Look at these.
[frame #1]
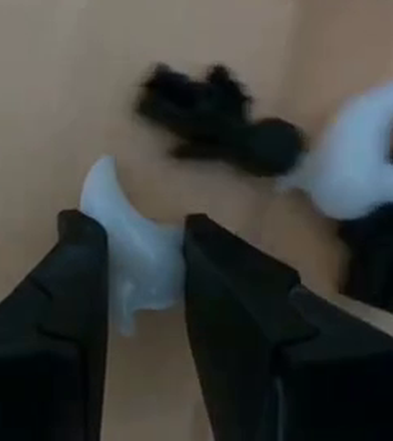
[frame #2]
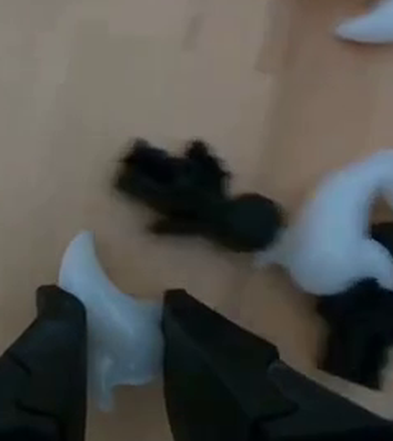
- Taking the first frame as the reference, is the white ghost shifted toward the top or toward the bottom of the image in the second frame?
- Toward the bottom
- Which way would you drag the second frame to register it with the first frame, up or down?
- Up
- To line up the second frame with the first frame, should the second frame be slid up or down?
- Up
